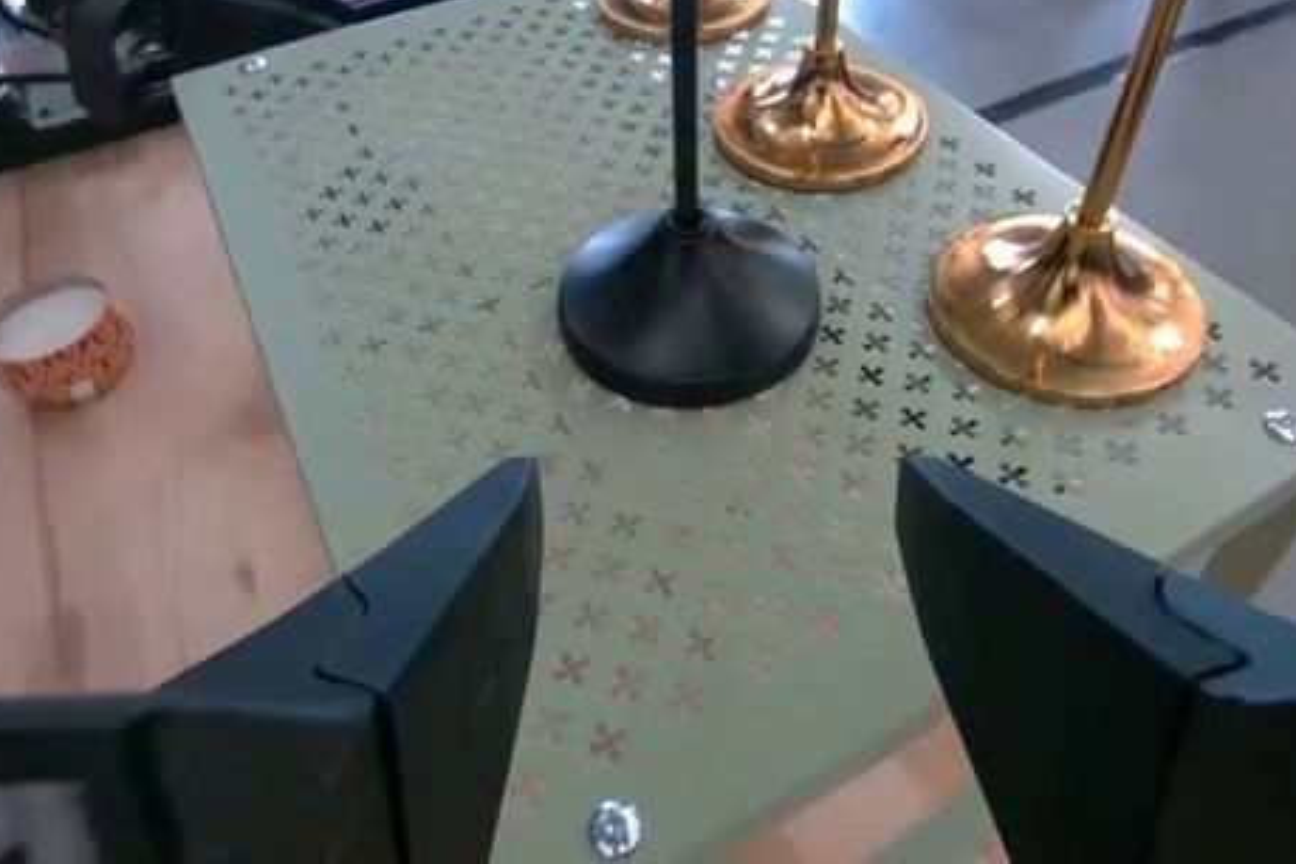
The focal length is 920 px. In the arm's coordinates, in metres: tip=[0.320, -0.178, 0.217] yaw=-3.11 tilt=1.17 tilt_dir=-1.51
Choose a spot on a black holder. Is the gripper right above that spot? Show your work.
Black holder: pixel (693, 297)
Where the gripper would land: (746, 766)
Offset right in the picture ≈ -0.006 m
Offset up in the picture ≈ 0.101 m
Picture right, in the arm's axes = (cos(yaw), sin(yaw)) = (cos(-3.11), sin(-3.11)) = (-1.000, -0.032)
Picture up, in the arm's axes = (-sin(yaw), cos(yaw)) = (0.032, -1.000)
Move = offset right · picture right + offset up · picture up = -0.006 · (-1.000, -0.032) + 0.101 · (0.032, -1.000) = (0.009, -0.101) m
Target = tip + move = (0.320, -0.178) + (0.009, -0.101) = (0.329, -0.279) m
Length of the move = √(0.009² + (-0.101)²) = 0.101 m
Lined up (within 0.02 m)? 0.101 ≥ 0.02, so no
